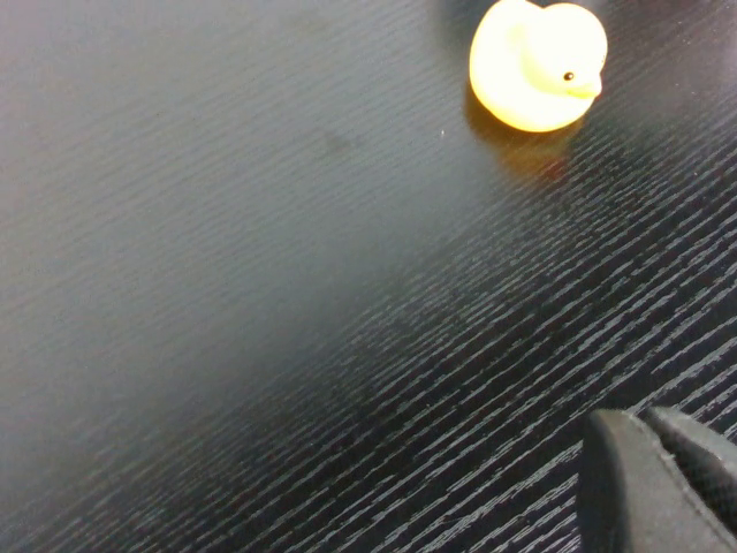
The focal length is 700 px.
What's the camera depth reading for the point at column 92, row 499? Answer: approximately 223 mm
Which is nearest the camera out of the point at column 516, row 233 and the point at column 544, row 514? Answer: the point at column 544, row 514
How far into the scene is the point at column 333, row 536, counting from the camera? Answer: approximately 216 mm
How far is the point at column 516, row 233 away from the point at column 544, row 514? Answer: approximately 99 mm
